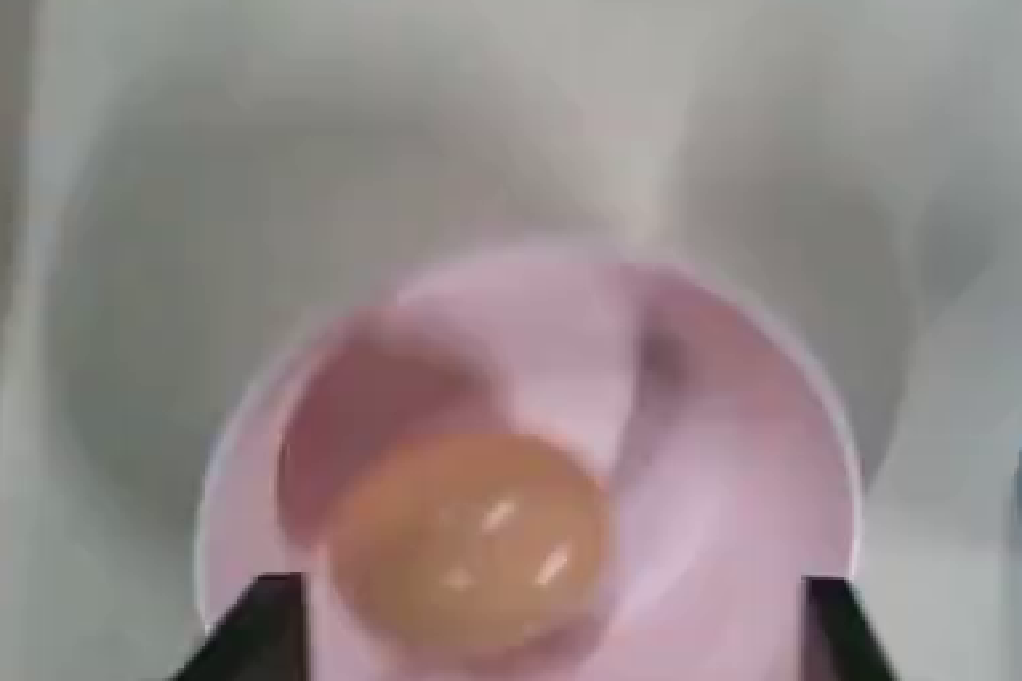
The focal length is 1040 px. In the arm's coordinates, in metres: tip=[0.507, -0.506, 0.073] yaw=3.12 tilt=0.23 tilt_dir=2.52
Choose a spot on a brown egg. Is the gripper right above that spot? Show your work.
Brown egg: at (469, 544)
Where the gripper would land: (525, 455)
Gap right in the image ~ -0.013 m
Gap up in the image ~ -0.013 m
Image right, in the arm's axes = (cos(yaw), sin(yaw)) = (cos(3.12), sin(3.12)) = (-1.000, 0.022)
Image up, in the arm's axes = (-sin(yaw), cos(yaw)) = (-0.022, -1.000)
Move = gap right * image right + gap up * image up = -0.013 * (-1.000, 0.022) + (-0.013) * (-0.022, -1.000) = (0.013, 0.013) m
Target = tip + move = (0.507, -0.506) + (0.013, 0.013) = (0.520, -0.493) m
Length of the move = sqrt(0.013**2 + 0.013**2) = 0.018 m
Lined up (within 0.02 m)? 0.018 < 0.02, so yes
